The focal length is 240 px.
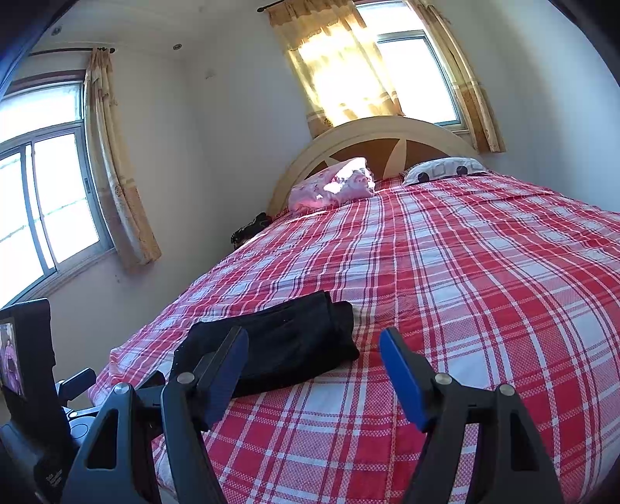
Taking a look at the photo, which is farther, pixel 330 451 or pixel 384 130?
pixel 384 130

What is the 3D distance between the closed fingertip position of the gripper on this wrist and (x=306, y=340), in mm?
154

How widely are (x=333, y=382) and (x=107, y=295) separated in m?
1.491

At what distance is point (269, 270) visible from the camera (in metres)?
0.667

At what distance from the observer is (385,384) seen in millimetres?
223

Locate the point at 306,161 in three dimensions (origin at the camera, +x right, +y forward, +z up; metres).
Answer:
(-0.039, 1.741, 0.833)

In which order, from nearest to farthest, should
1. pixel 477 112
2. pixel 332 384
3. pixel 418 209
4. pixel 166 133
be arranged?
pixel 332 384 < pixel 418 209 < pixel 477 112 < pixel 166 133

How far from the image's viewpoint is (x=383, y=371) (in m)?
0.241

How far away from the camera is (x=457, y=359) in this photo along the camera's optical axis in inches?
7.73

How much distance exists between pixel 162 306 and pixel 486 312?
172.9 centimetres

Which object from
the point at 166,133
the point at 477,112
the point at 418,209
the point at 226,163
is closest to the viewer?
the point at 418,209

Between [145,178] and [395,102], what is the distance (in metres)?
1.938

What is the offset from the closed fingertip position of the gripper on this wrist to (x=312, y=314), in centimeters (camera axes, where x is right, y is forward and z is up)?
(0.0, 18.4, -2.6)

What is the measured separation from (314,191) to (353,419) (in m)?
1.316

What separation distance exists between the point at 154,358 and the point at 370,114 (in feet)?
6.236

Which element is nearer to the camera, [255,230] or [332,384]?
[332,384]

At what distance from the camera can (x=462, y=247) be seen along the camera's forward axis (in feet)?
1.396

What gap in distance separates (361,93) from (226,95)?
1.212 metres

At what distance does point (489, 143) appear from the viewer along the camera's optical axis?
120.0cm

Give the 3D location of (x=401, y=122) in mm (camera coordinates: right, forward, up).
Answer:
(652, 1418, 1054)

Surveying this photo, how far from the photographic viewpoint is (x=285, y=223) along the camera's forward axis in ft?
4.398

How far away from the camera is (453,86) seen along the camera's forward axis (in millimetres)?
1152

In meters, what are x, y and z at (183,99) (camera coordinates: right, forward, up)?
(-1.277, 1.669, 1.673)

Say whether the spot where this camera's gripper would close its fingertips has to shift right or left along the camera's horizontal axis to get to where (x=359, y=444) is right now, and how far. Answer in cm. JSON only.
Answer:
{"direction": "right", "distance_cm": 4.2}

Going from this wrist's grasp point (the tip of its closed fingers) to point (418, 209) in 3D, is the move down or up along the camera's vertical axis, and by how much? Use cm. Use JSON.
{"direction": "up", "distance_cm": 24.3}

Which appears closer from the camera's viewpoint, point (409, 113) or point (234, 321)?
point (234, 321)

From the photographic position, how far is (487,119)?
1.105 metres
